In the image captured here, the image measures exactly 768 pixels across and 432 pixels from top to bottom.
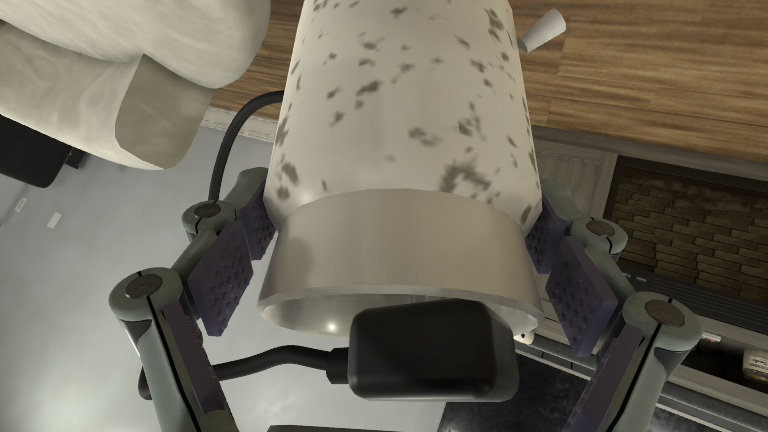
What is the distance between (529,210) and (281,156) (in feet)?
0.242

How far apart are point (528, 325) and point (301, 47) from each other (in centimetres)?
11.6

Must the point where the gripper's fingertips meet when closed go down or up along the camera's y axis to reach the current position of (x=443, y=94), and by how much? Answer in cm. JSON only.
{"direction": "up", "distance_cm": 2.8}

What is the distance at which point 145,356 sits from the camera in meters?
0.082

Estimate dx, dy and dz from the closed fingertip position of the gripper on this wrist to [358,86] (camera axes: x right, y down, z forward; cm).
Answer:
(-1.3, -3.1, -4.0)

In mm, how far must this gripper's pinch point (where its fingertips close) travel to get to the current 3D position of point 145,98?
1106

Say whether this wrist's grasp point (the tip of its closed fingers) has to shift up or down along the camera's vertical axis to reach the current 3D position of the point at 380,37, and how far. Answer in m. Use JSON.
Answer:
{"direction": "up", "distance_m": 0.048}

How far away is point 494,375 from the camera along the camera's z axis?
84 mm

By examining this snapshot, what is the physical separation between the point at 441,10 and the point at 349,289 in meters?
0.087

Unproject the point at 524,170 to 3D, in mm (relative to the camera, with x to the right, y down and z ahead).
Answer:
(38, -12, 101)

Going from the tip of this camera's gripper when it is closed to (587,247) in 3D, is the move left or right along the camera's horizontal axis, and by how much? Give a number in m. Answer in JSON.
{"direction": "right", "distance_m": 0.051}

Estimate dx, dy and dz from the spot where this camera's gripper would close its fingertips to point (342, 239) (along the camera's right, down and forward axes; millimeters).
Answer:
(-16, 9, -52)

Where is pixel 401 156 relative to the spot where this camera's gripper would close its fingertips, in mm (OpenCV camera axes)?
(-2, -11, -49)

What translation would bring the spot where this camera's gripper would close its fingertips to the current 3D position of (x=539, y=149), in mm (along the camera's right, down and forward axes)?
(596, -254, 1308)

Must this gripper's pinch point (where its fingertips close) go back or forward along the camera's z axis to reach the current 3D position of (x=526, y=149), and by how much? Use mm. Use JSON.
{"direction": "back", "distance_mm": 32}

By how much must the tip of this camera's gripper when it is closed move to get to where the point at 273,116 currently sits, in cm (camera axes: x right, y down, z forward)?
(-73.2, -65.0, 231.5)

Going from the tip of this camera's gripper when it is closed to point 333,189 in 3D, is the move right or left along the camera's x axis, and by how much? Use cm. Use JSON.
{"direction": "left", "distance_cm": 1.9}

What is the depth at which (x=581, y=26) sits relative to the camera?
3.384 feet

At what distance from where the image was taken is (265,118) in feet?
8.279

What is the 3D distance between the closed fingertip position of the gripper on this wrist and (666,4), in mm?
1128
